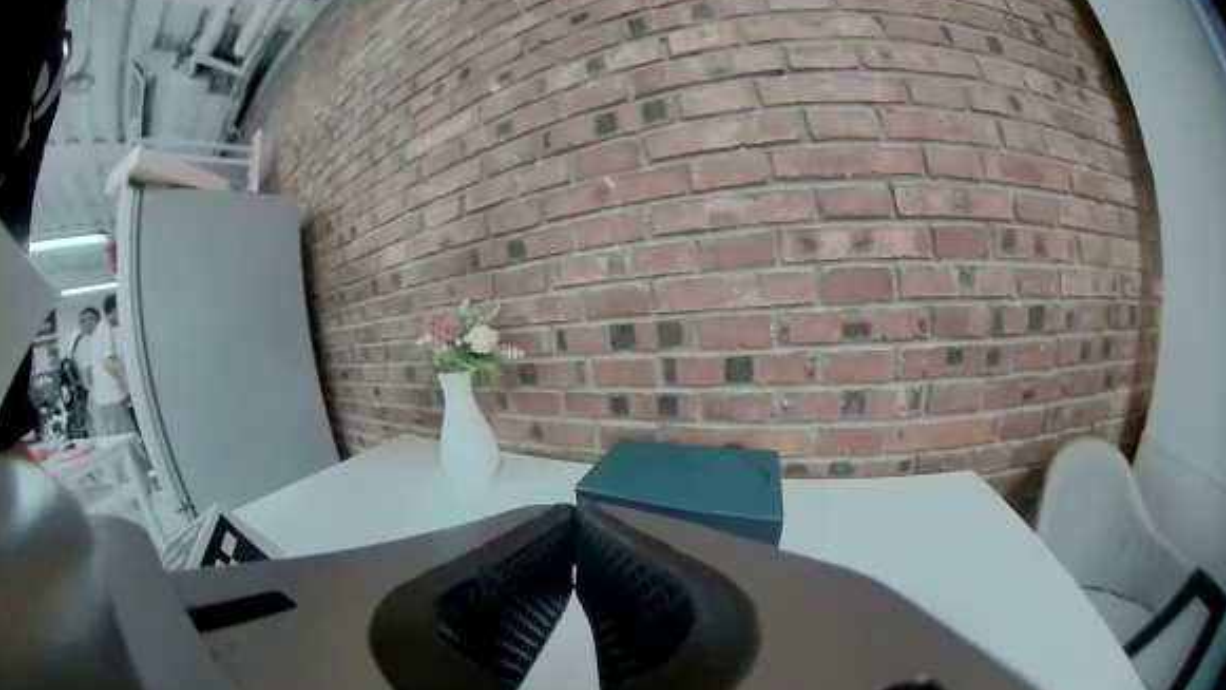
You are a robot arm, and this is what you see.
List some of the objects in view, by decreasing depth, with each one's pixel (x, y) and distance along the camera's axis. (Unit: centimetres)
1. white vase: [469, 448], 54.1 cm
2. dark teal box: [733, 490], 33.7 cm

